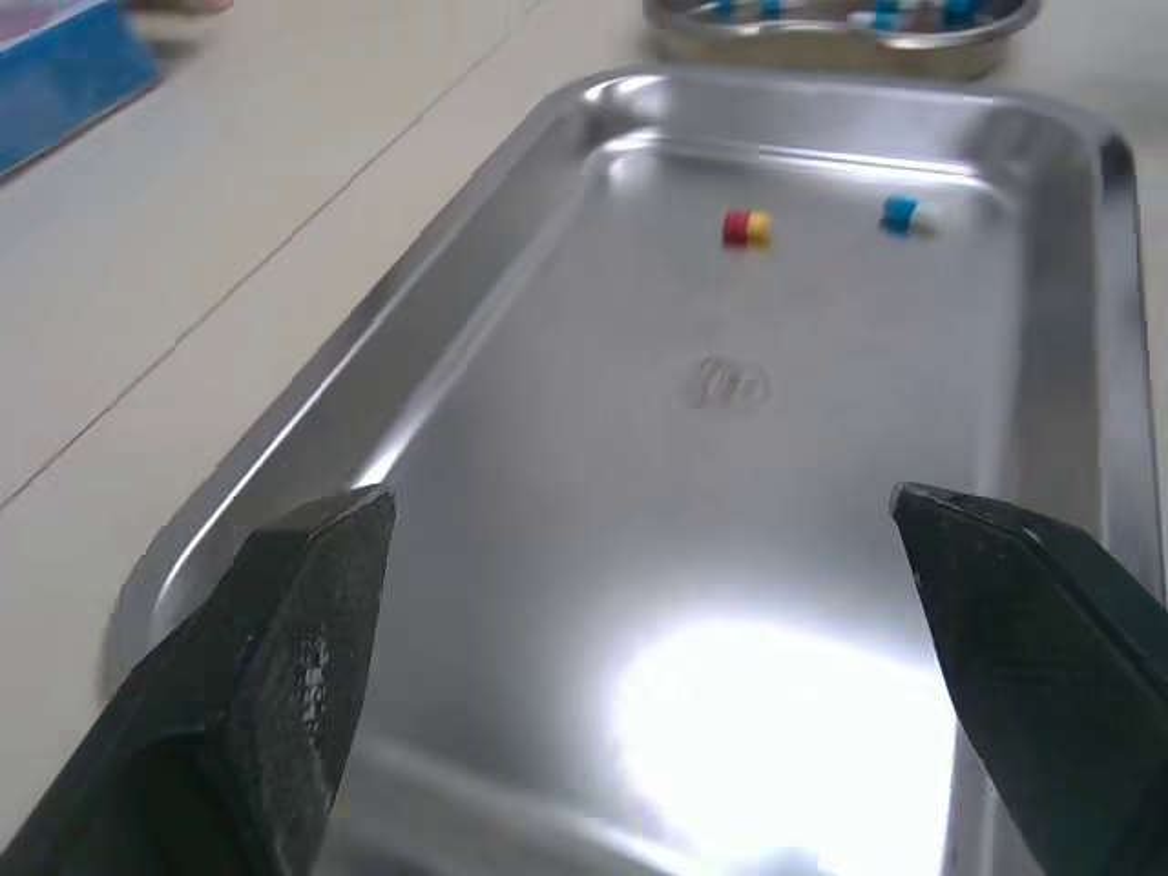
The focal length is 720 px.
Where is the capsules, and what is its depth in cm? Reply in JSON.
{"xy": [747, 229], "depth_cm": 26.0}
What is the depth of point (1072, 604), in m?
0.066
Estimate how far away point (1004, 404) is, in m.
0.197
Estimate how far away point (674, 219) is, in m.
0.276
